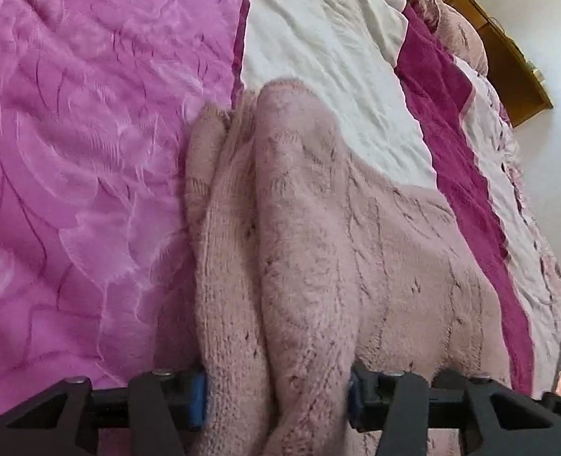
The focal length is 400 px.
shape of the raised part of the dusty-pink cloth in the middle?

long, rounded ridge or fold

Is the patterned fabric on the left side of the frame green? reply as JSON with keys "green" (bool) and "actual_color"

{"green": false, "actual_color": "purple"}

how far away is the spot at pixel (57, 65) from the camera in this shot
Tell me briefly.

173 mm from the camera.

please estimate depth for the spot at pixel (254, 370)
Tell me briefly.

Close to 127 mm.

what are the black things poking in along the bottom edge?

They look like the gripper's fingers.

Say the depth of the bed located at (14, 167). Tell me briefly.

About 136 mm from the camera.

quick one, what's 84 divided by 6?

14

